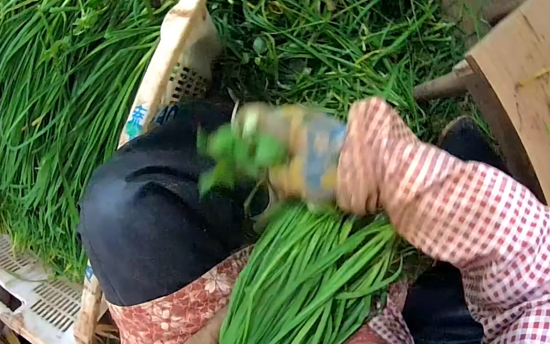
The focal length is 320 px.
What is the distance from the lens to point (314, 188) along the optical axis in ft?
0.800

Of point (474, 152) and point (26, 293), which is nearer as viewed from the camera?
point (26, 293)

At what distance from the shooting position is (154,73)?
0.344 meters

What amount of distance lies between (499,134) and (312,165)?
0.995ft

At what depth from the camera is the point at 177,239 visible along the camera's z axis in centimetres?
27.5

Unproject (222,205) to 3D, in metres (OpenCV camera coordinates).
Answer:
(-0.053, 0.034, 0.326)

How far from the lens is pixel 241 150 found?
9.94 inches

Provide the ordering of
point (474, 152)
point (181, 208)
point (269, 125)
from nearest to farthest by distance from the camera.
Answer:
point (269, 125), point (181, 208), point (474, 152)

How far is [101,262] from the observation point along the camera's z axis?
0.825 feet

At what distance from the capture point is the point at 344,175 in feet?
0.749

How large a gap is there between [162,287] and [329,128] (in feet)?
0.659

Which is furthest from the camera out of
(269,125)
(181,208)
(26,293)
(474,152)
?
(474,152)

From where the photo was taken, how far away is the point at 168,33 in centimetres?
33.4

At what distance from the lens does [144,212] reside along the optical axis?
255 mm

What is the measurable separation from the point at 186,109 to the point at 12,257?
21.92 inches

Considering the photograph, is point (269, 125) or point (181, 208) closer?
point (269, 125)

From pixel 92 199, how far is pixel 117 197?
2.9 centimetres

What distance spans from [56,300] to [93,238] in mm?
452

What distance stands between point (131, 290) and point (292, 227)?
0.527ft

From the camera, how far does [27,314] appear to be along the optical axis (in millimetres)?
434

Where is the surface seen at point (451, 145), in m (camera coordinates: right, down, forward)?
(0.419, -0.071, 0.682)

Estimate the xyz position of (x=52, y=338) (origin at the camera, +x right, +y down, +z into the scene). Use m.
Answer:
(-0.408, 0.299, 0.426)
